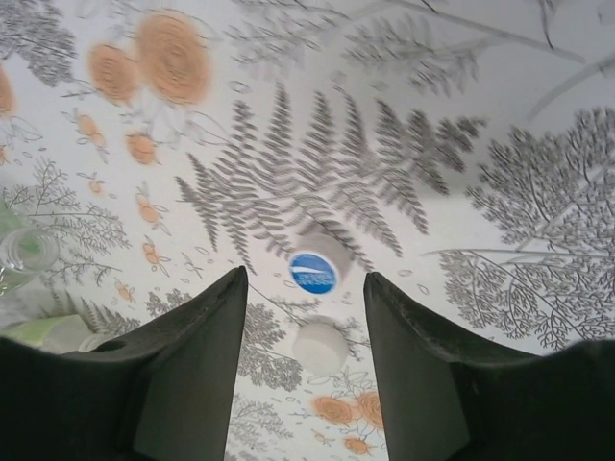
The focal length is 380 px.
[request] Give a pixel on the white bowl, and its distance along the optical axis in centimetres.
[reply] no white bowl in view
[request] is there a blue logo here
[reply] yes
